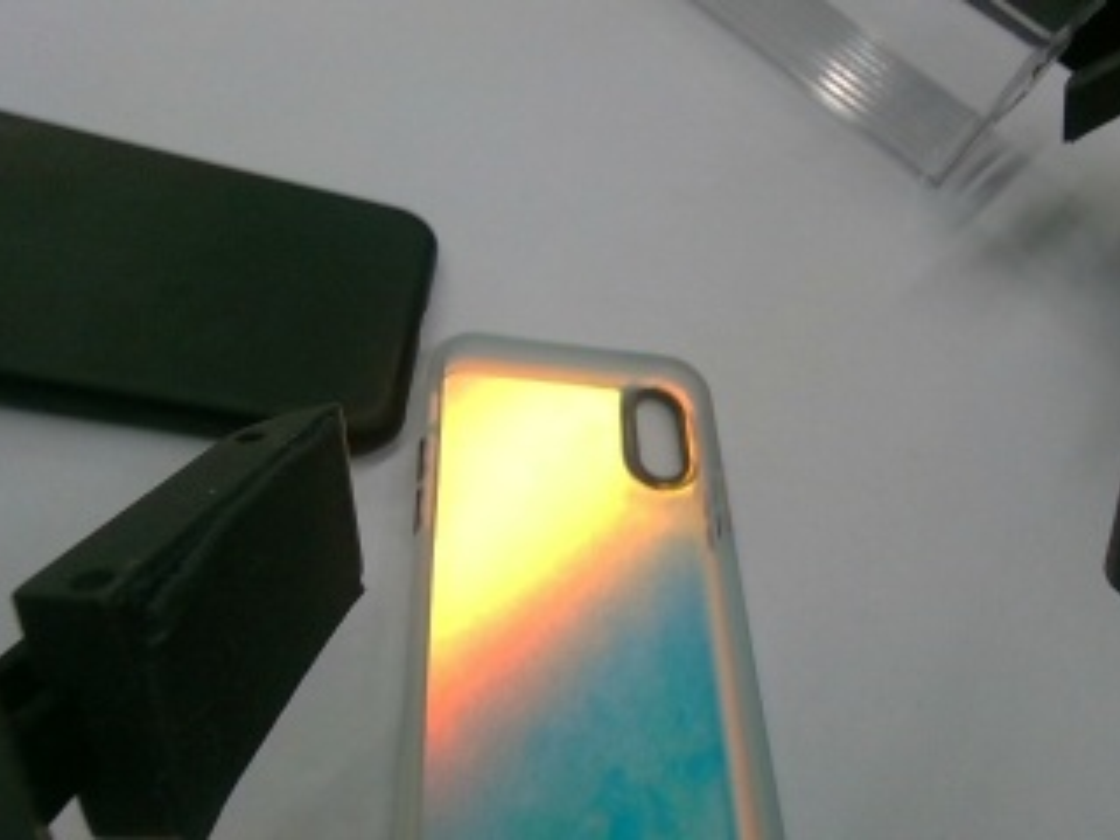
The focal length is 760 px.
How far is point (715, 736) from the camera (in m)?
0.168
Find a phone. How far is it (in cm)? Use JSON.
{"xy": [159, 288], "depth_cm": 17.1}
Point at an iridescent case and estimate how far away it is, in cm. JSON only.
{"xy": [586, 722], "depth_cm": 16.1}
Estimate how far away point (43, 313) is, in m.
0.159
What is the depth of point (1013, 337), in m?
0.295
